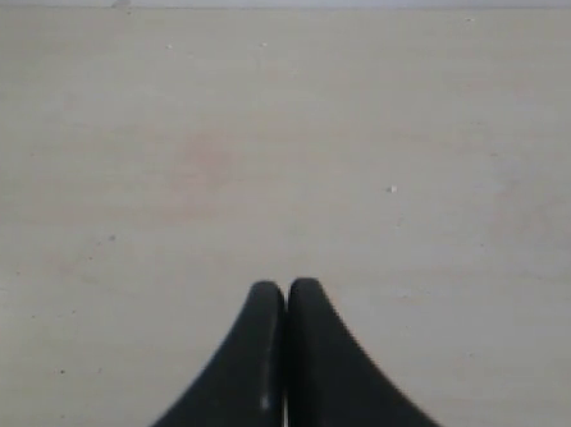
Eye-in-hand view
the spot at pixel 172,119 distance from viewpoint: 19.7 inches
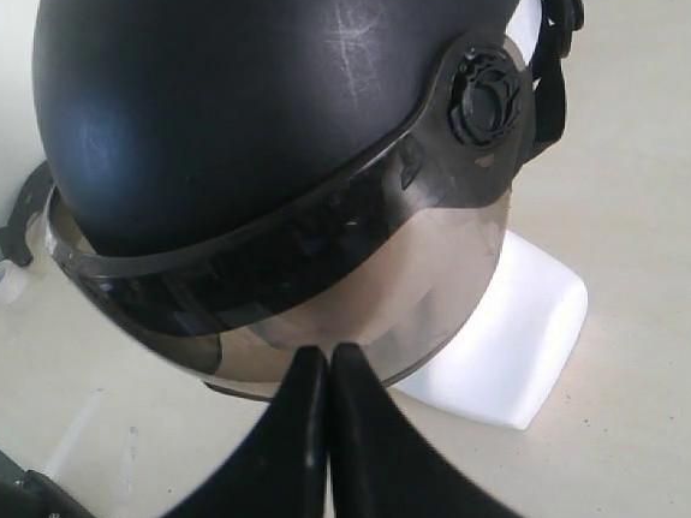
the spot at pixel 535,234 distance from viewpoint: 20.6 inches
